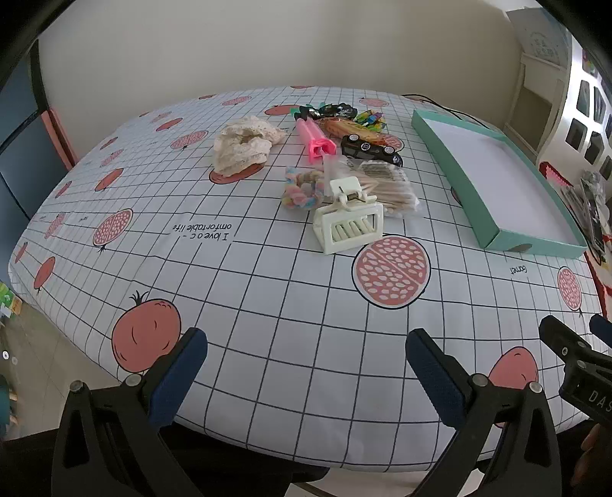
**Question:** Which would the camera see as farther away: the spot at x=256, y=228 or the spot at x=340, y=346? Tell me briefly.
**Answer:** The spot at x=256, y=228 sits farther back.

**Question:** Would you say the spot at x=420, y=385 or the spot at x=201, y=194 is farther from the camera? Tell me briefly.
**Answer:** The spot at x=201, y=194, by depth.

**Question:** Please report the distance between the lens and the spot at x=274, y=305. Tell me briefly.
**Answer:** Approximately 15.9 centimeters.

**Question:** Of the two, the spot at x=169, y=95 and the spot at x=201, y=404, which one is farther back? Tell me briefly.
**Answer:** Looks like the spot at x=169, y=95.

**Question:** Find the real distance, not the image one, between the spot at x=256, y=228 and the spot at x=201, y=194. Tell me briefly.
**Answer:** Best guess: 9.4 centimeters.

